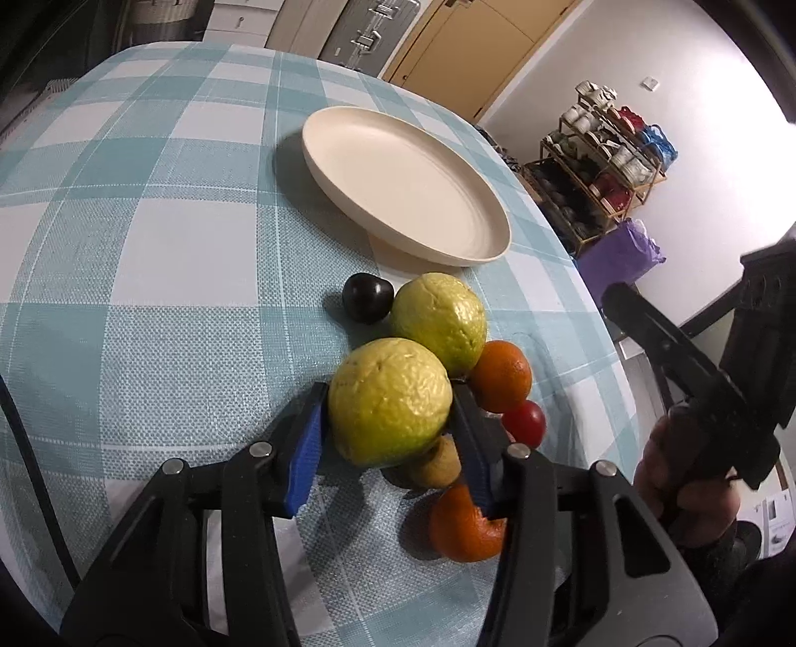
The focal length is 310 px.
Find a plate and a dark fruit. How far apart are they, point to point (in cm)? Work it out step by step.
Plate: pixel (391, 176), depth ≈ 23.9 cm
Dark fruit: pixel (368, 295), depth ≈ 14.1 cm
Gap in the image plane ≈ 10.6 cm
Depth gap = 23.9 − 14.1 = 9.8 cm
Straight-line distance = √(gap in the image plane² + depth gap²) = √(10.6² + 9.8²) = 14.4 cm
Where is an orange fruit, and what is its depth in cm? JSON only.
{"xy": [460, 533], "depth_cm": 9.7}
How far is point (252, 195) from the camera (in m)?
0.163
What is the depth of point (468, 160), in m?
0.380
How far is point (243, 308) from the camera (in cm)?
12.7
